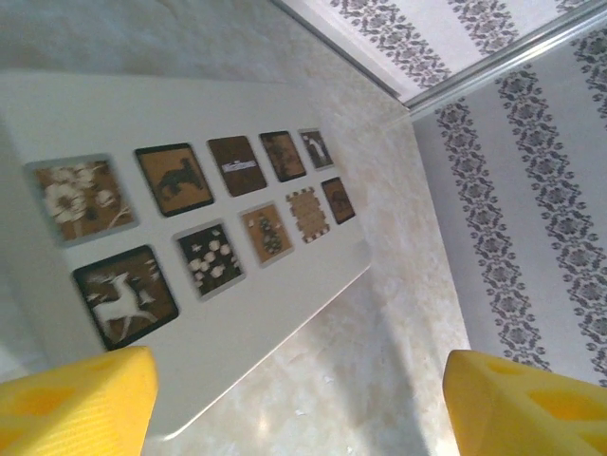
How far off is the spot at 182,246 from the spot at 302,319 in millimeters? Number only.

97

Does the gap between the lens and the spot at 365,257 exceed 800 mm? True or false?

False

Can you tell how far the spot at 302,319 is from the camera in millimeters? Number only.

250

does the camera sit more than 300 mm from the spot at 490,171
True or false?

True

